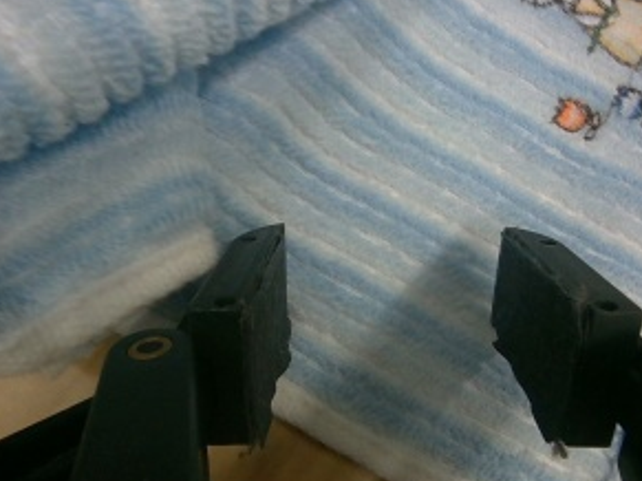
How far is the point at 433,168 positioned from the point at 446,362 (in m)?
0.047

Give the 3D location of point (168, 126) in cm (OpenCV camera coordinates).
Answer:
(-3.2, -2.4, 10.4)

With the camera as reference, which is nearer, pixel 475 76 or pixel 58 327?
pixel 58 327

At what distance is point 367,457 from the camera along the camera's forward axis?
0.105m

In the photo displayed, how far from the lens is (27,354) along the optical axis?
0.304ft

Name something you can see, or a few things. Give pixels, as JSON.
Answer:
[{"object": "thick roll", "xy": [47, 60]}]

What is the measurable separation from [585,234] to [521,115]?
34 millimetres

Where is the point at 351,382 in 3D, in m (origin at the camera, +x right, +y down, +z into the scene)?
(0.007, 0.032, 0.108)

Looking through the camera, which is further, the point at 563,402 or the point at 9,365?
the point at 9,365

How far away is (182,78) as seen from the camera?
0.106 m

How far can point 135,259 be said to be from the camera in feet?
0.325

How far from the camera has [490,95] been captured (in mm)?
122

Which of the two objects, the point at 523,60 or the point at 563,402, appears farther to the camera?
the point at 523,60

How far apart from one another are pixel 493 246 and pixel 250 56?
7.2 cm

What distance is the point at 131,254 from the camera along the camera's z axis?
0.099m

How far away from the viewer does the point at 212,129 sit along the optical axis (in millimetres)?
108

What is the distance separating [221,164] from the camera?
106mm

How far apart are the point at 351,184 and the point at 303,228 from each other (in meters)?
0.018
